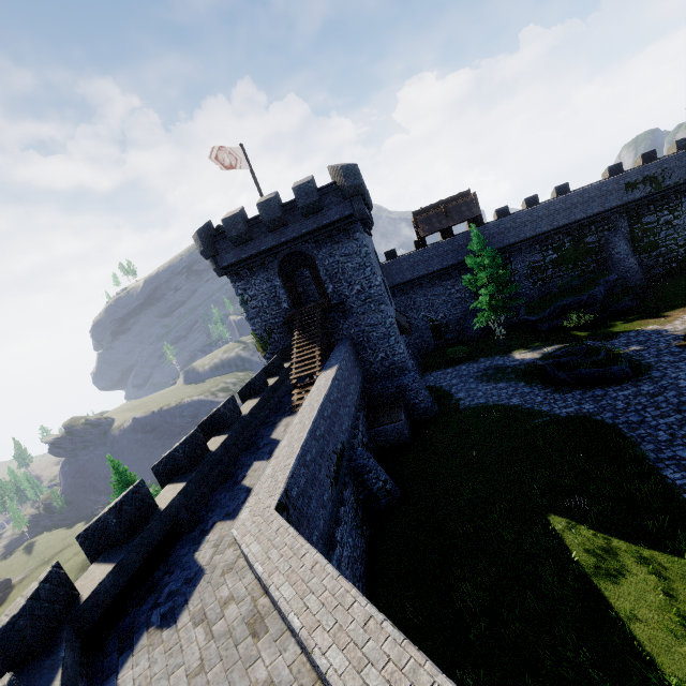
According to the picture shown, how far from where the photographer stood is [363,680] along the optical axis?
413 cm

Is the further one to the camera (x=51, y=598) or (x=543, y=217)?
(x=543, y=217)

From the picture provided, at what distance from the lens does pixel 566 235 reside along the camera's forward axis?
3303cm

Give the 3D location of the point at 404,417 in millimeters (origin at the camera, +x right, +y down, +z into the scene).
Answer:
(3959, 4785, 22031)

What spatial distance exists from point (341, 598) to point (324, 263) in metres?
19.9

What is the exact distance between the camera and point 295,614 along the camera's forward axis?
527 cm

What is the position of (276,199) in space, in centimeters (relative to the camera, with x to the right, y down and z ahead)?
(-414, -885, 2122)

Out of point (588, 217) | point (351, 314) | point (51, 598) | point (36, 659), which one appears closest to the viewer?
point (36, 659)

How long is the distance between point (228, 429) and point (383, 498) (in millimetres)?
7936

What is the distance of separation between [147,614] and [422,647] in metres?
8.65

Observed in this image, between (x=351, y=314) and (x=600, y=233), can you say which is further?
(x=600, y=233)

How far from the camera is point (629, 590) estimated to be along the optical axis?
10125 mm

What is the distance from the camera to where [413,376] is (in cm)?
2359

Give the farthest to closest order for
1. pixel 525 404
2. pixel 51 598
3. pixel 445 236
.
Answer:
pixel 445 236 → pixel 525 404 → pixel 51 598

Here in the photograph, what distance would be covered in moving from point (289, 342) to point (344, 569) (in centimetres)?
1533

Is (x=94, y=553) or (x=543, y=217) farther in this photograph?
(x=543, y=217)

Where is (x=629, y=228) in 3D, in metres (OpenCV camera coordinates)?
(26.91, -10.71, 32.19)

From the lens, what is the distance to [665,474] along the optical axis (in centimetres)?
1269

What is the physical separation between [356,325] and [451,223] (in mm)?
17608

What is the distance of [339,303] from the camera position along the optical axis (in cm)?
2294

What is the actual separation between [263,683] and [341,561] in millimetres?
6790

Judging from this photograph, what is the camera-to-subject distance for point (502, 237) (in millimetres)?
33375

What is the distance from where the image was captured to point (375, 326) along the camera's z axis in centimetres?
2348
